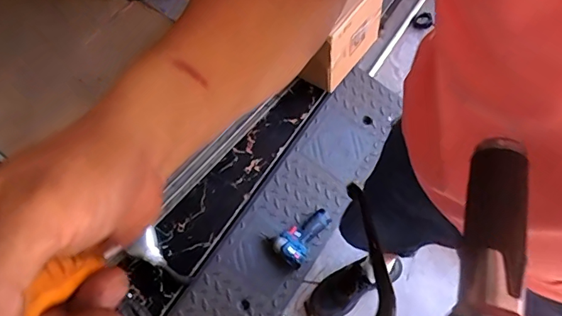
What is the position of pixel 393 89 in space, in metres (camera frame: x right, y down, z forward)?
(0.385, -0.235, 1.601)

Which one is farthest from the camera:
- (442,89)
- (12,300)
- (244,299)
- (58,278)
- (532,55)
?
(244,299)

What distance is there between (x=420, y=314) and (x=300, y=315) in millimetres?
329

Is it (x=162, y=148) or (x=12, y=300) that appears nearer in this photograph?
(x=12, y=300)

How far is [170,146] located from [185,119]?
0.02 metres

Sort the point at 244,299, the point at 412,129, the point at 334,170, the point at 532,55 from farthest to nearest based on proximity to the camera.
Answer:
the point at 334,170
the point at 244,299
the point at 412,129
the point at 532,55

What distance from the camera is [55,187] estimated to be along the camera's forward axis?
0.659 ft

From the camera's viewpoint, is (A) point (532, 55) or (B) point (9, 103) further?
(B) point (9, 103)

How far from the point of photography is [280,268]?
4.408 feet

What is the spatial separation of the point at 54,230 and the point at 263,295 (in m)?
1.16

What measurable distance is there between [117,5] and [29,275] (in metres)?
1.71

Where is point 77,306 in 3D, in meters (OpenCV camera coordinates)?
(-0.099, 0.072, 0.228)

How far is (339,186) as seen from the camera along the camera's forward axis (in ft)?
4.71

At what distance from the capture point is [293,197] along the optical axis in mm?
1409

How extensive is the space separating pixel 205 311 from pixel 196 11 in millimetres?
1076

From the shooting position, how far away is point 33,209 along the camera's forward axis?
0.638 ft

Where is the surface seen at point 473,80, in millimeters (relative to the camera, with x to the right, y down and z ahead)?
(139, -55, 338)

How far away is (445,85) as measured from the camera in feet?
1.30

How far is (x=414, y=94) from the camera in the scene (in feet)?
1.61

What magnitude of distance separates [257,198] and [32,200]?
1.20 meters

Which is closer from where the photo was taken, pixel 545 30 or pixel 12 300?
pixel 12 300

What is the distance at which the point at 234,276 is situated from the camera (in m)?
1.31

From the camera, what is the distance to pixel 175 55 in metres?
0.28
